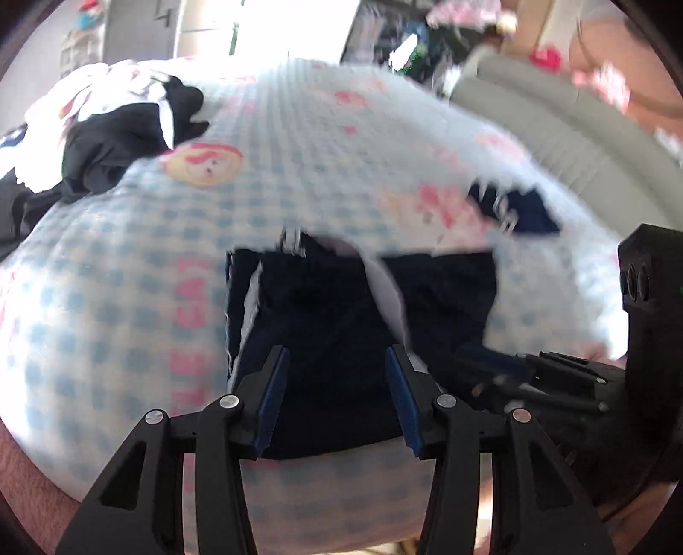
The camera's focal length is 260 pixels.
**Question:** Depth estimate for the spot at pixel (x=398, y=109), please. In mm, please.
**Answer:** 730 mm.

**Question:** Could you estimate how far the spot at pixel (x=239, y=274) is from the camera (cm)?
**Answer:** 17.3 cm.

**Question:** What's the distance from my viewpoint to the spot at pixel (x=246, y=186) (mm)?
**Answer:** 274 mm.

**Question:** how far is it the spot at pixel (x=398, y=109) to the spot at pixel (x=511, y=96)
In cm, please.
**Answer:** 67.2 cm.

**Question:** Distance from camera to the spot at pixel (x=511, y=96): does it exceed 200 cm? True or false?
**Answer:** False.

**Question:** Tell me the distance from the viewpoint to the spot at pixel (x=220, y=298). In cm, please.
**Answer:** 17.6 cm.

